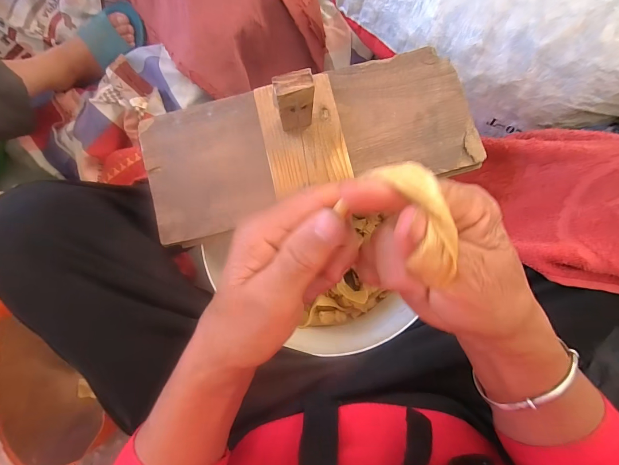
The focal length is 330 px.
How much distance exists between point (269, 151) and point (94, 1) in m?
0.607

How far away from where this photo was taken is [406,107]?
399mm

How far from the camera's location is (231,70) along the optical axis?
0.607 metres

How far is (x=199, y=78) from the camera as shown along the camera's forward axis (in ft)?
1.918

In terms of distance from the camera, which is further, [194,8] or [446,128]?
[194,8]

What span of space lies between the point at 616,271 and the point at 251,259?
1.084 feet

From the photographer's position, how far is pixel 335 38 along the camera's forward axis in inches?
29.26

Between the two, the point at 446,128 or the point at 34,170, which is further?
the point at 34,170

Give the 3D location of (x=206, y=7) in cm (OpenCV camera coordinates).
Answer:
(-17.0, -37.1, 54.9)

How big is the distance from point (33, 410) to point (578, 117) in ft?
2.914

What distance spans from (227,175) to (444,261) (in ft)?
0.997

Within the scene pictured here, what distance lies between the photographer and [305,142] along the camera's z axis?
0.374 meters

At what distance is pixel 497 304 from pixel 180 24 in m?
0.643

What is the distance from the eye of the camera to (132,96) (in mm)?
597

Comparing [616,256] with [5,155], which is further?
[5,155]

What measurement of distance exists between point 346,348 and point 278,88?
28.7cm

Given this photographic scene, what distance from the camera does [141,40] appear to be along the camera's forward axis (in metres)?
0.678

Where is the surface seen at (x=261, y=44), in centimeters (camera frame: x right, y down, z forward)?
(-9.4, -36.6, 64.8)

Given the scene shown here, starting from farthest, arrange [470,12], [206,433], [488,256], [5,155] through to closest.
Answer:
1. [5,155]
2. [470,12]
3. [206,433]
4. [488,256]

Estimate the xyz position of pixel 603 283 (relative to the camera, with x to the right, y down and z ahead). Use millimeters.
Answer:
(280, 49, 317)

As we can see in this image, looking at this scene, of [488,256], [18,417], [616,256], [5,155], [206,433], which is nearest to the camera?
[488,256]

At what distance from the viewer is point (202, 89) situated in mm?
593

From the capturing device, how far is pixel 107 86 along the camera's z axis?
610mm
